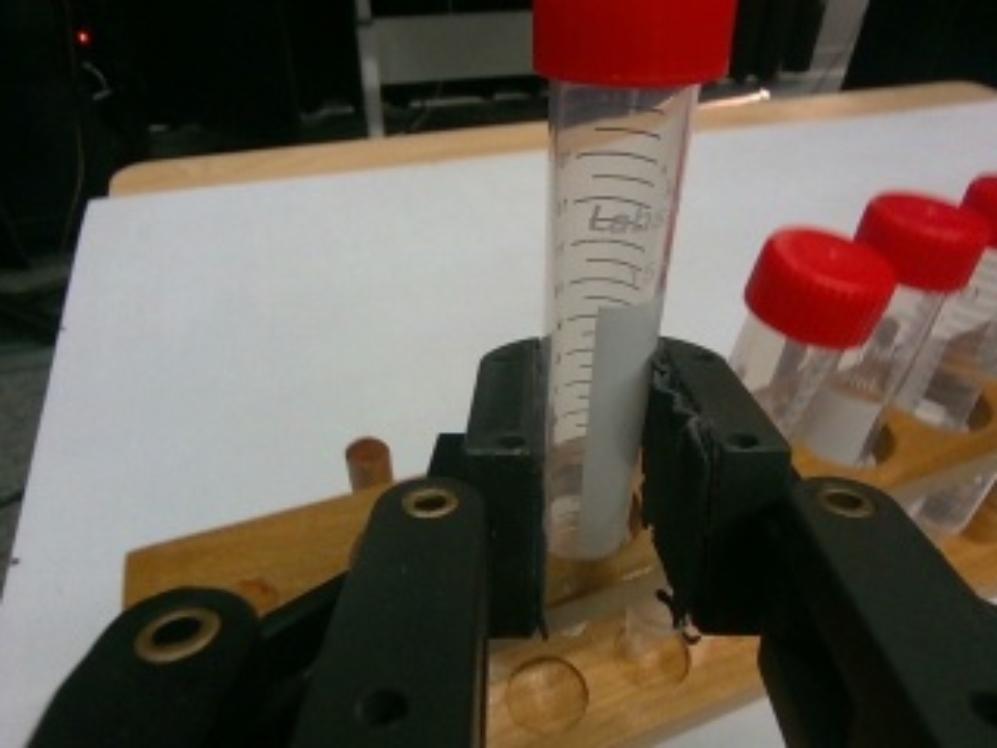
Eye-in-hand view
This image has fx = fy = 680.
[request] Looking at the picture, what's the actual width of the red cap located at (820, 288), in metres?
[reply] 0.019 metres
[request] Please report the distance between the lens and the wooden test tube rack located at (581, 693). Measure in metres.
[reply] 0.166 metres
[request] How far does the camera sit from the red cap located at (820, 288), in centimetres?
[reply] 9.7 centimetres
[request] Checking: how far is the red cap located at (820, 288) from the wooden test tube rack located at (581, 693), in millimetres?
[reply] 118 millimetres
